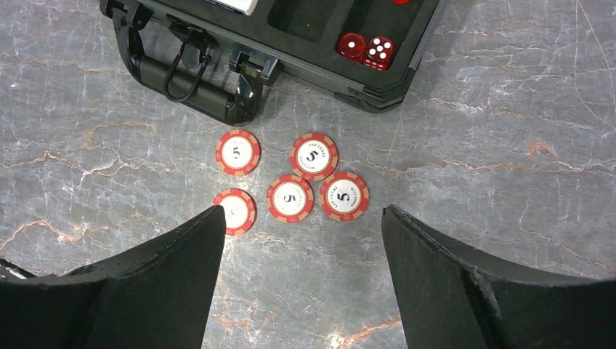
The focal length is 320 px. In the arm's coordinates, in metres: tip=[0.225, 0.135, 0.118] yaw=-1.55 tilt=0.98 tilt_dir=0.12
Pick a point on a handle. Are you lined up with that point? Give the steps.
Handle: pixel (232, 108)
Where the gripper would land if lowered straight down: (324, 206)
Gap right in the image ≈ -0.071 m
Gap up in the image ≈ 0.078 m
Image right, in the arm's axes = (cos(yaw), sin(yaw)) = (cos(-1.55), sin(-1.55)) = (0.021, -1.000)
Image up, in the arm's axes = (-sin(yaw), cos(yaw)) = (1.000, 0.021)
Move = gap right × image right + gap up × image up = -0.071 × (0.021, -1.000) + 0.078 × (1.000, 0.021) = (0.077, 0.073) m
Goal = tip + move = (0.225, 0.135) + (0.077, 0.073) = (0.302, 0.208) m
Distance to move = √(0.077² + 0.073²) = 0.106 m
Lined up (within 0.02 m)? 0.106 ≥ 0.02, so no
